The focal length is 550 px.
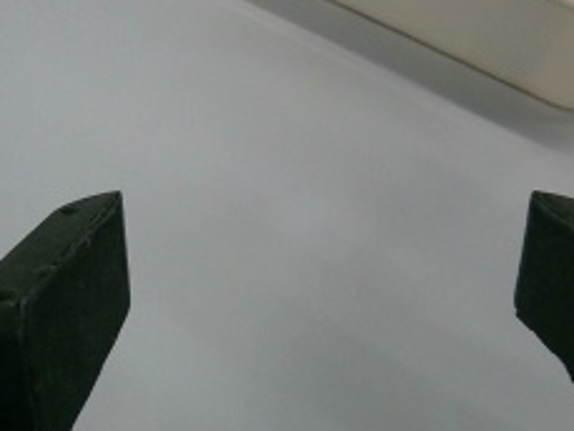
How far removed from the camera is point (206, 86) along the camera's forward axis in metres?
0.203

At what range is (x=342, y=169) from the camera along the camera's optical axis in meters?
0.188

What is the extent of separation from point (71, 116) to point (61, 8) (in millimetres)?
59

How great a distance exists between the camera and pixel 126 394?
151mm

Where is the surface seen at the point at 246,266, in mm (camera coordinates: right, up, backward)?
(-12, -16, -170)

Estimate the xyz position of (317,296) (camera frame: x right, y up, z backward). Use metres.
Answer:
(0.009, -0.024, -0.166)

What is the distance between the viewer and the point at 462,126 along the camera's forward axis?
0.198 m

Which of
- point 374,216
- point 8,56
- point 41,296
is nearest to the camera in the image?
point 41,296

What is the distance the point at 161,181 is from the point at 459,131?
0.108 meters

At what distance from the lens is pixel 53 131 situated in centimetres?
19.1

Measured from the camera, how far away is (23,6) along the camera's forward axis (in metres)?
0.220

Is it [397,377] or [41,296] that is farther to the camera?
[397,377]

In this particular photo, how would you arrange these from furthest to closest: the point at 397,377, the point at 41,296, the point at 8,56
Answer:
the point at 8,56
the point at 397,377
the point at 41,296

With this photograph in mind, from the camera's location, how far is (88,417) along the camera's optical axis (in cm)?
14.8

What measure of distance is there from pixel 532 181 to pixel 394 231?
2.12 inches

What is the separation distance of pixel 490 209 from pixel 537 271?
9.1 centimetres

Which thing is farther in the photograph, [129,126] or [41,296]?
[129,126]

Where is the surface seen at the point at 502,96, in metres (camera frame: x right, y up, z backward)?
(0.082, 0.045, -0.205)

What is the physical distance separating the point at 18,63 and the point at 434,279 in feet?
0.565

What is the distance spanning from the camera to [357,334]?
0.528 ft

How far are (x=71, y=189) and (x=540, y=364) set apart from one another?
0.155m

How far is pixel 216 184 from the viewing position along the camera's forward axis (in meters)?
0.183

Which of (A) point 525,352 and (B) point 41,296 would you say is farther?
(A) point 525,352
